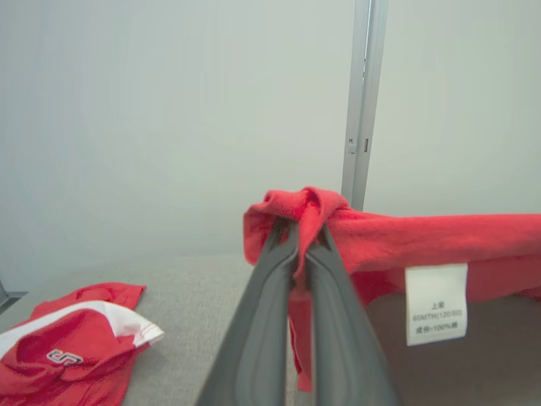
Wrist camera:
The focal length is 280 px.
How far into the scene is pixel (193, 279), counting from the camera in mm? Leave out the unit.

375

Estimate the distance from the camera to pixel (274, 182). I need it in mm. Leave out the unit.

584

What depth does the camera see pixel (66, 251) at in mm? Leave out the unit.

630

Distance between pixel (199, 100) and pixel (66, 251) please
I need it in mm. Leave out the unit.

451

I'd like to know which is nearer the camera: pixel (155, 214) or pixel (199, 100).

pixel (199, 100)

Estimate the camera's range to pixel (9, 117). I need it in mm. Leave out the unit.

517

Given 1400 mm, is pixel (211, 159) nearer the camera than that? Yes or no?

yes

